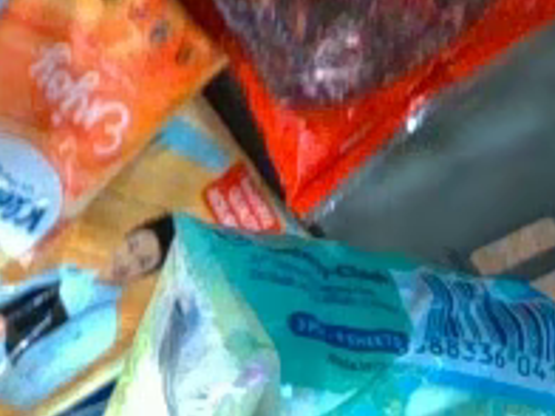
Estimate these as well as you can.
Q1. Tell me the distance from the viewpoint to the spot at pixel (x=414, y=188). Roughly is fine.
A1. Depth: 28 centimetres.

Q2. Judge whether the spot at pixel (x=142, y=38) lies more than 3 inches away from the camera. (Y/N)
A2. Y

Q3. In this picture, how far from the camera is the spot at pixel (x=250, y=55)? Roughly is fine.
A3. 23 centimetres from the camera.

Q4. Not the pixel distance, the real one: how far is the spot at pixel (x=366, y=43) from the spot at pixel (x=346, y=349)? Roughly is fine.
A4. Around 14 centimetres, point to point.

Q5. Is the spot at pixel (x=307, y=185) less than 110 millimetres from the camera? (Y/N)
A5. N

